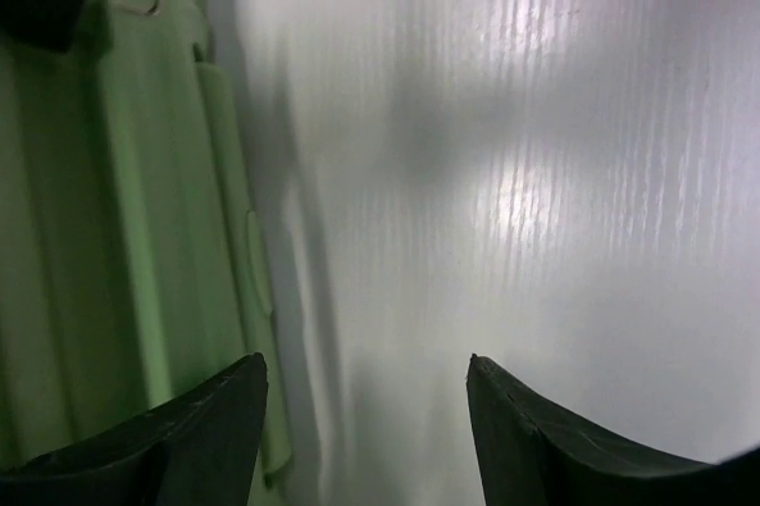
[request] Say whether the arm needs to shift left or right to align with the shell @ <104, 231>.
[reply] left
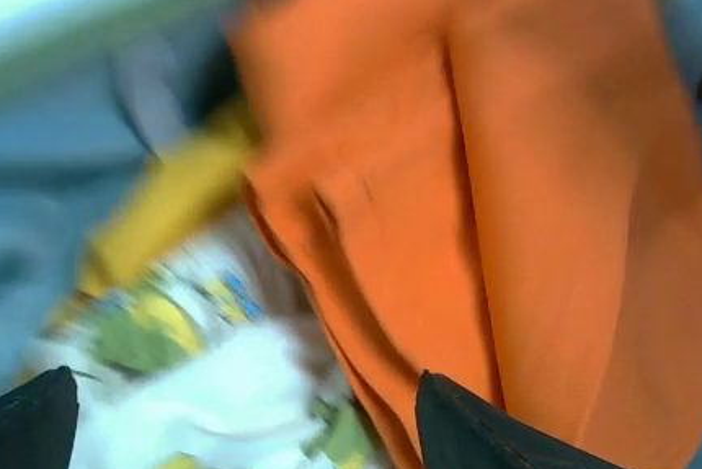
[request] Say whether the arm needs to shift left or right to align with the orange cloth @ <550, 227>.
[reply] right
